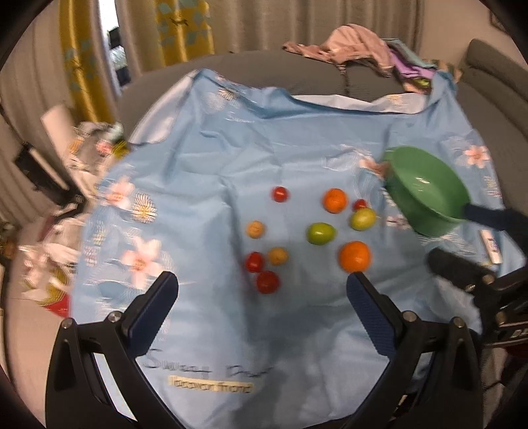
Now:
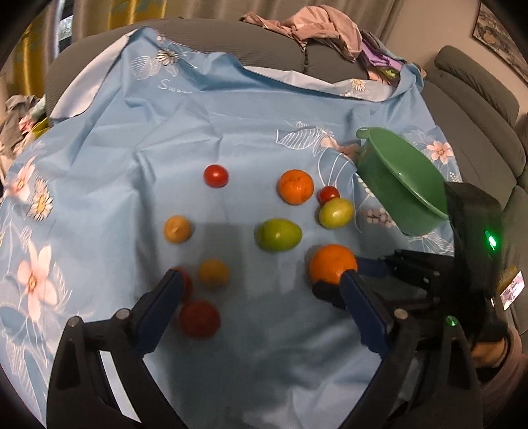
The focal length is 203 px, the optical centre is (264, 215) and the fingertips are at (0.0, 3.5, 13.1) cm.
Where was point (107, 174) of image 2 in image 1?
[203, 193]
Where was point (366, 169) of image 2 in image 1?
[392, 183]
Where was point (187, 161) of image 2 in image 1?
[259, 183]
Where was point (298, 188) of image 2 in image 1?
[335, 202]
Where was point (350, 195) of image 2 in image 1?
[377, 205]
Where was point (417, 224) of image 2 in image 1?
[430, 227]
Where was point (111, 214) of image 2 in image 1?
[208, 221]
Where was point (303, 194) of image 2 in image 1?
[339, 206]
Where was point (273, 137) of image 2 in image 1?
[320, 162]
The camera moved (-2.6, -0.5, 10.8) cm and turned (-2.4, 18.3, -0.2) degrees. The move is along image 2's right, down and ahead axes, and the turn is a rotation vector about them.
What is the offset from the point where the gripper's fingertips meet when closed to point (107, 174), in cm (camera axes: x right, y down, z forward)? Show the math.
Match in image 1: (203, 193)
Lens distortion: too large to triangulate
Estimated depth ≈ 17.5 cm
Right of the camera ≈ -17.8 cm
Down from the camera ≈ -4.7 cm
Offset = (right, down, depth) − fingertips = (-17.8, -4.7, 17.5) − (0.0, 3.5, 13.1) = (-17.8, -8.2, 4.4) cm
Is that point where the fingertips would close? no
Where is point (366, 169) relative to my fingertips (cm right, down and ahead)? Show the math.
Match in image 1: (392, 183)
Lens distortion: too large to triangulate
Estimated depth ≈ 25.7 cm
Right of the camera ≈ 14.4 cm
Down from the camera ≈ -6.6 cm
Offset = (right, down, depth) − fingertips = (14.4, -6.6, 25.7) − (0.0, 3.5, 13.1) = (14.4, -10.1, 12.6) cm
Is that point where the fingertips would close? no
